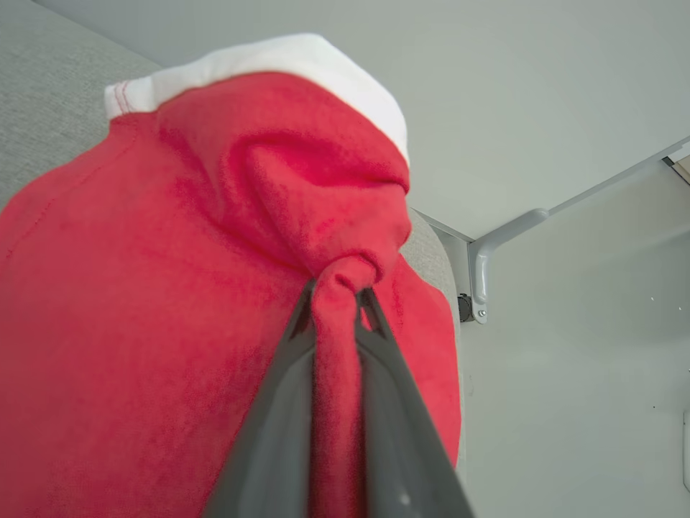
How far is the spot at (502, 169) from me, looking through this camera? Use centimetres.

I'd estimate 67.4 centimetres.

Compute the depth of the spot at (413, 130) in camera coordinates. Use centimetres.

It's 60.9 centimetres away.

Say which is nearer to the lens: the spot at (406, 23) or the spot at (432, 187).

Pretty sure it's the spot at (406, 23).

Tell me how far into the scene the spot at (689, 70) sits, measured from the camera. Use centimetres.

48.8 centimetres.

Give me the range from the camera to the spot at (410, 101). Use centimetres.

Somewhere near 56.1 centimetres.

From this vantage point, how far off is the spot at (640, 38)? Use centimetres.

Roughly 46.0 centimetres.

